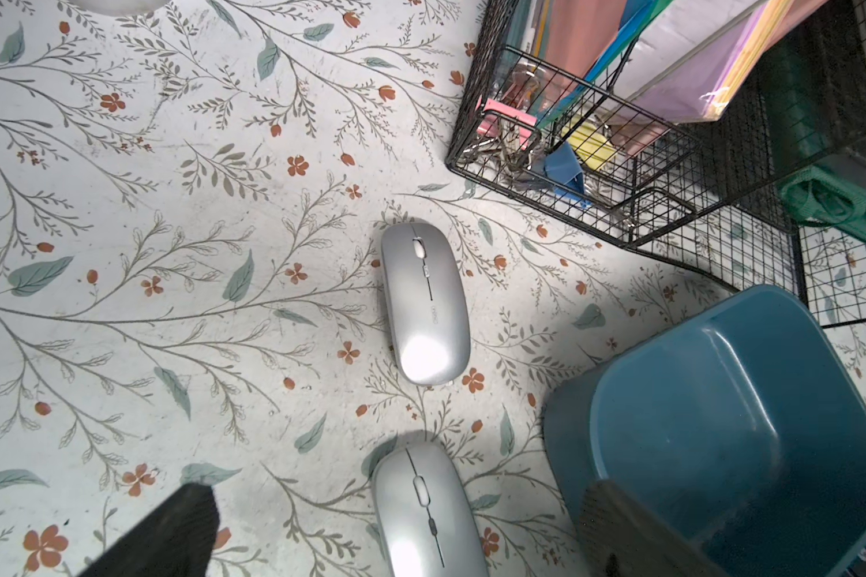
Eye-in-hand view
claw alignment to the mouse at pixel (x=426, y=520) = 2.0 centimeters right, 12.9 centimeters down
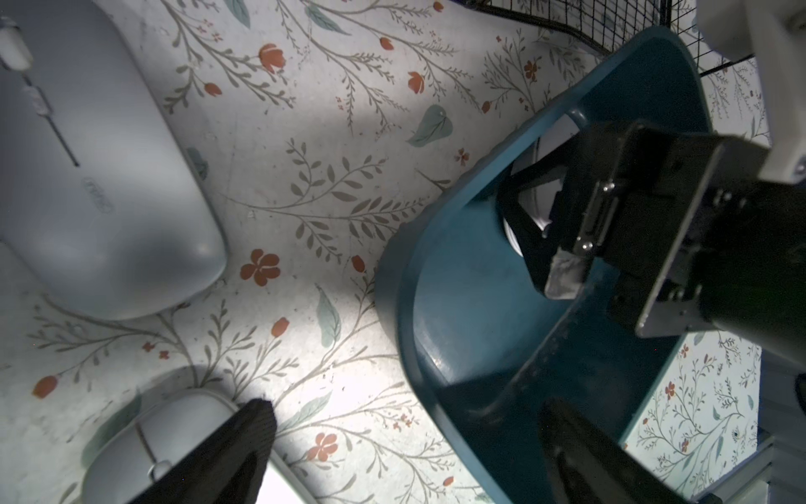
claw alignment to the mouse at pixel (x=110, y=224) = 9.8 centimeters left, 5.3 centimeters up
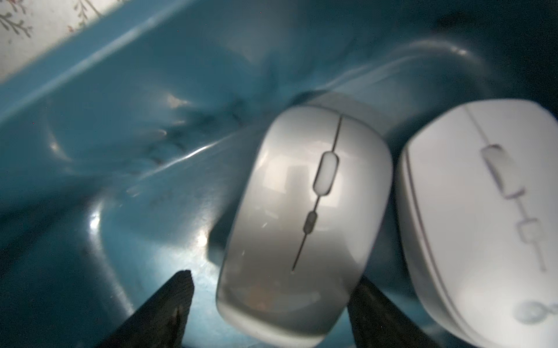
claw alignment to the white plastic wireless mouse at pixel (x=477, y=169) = 7.2 centimeters right, 5.7 centimeters up
